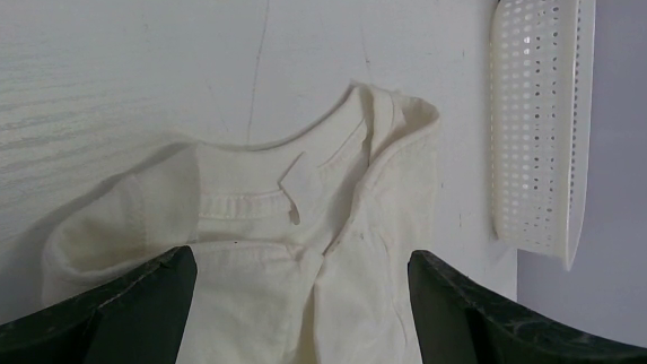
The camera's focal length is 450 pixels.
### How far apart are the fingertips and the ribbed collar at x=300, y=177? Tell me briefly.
Right now, the ribbed collar at x=300, y=177 is 2.7in from the gripper tips.

